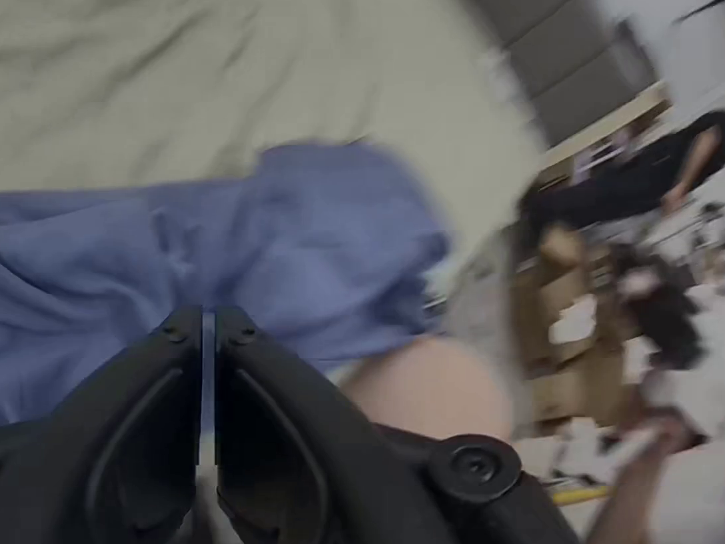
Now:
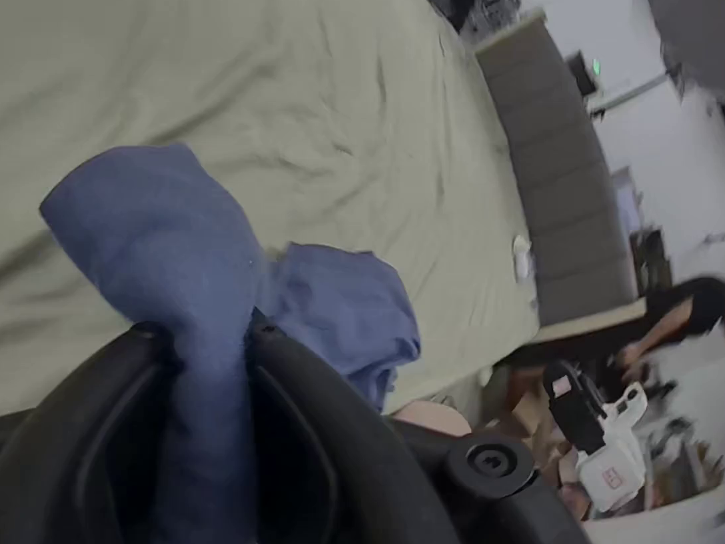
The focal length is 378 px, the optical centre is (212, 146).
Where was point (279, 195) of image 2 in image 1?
[8, 98]
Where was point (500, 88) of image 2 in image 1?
out of view
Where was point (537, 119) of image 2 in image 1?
out of view
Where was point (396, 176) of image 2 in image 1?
[263, 6]
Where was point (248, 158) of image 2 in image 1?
out of view
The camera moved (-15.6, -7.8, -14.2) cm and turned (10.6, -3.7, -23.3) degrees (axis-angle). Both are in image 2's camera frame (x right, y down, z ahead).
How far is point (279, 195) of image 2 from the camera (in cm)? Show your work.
Same point in image 1: (8, 98)
Lens distortion: too large to triangulate
Depth ≈ 35.3 cm
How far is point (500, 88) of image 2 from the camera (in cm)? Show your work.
Same point in image 1: out of view, so can't triangulate
Depth ≈ 119.2 cm
